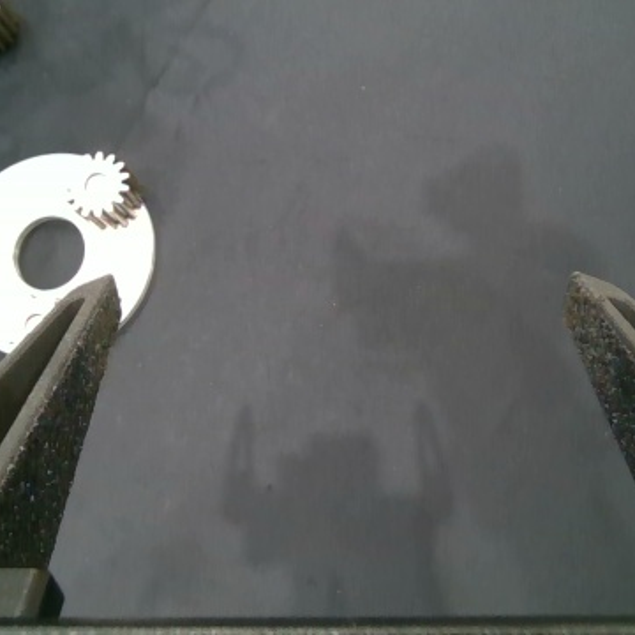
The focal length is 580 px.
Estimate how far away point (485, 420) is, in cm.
33.9
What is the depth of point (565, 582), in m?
0.320
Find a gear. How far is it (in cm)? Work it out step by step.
Pixel: (106, 201)
Opposite edges: (91, 220), (123, 165)
Apparent size = sqrt((123 - 91)^2 + (220 - 165)^2) = 64 px
Physical size ≈ 4.2 cm
Depth = focal length * physical size / apparent size = 580 * 4.2 / 64 = 38.1 cm
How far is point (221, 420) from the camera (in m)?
0.352
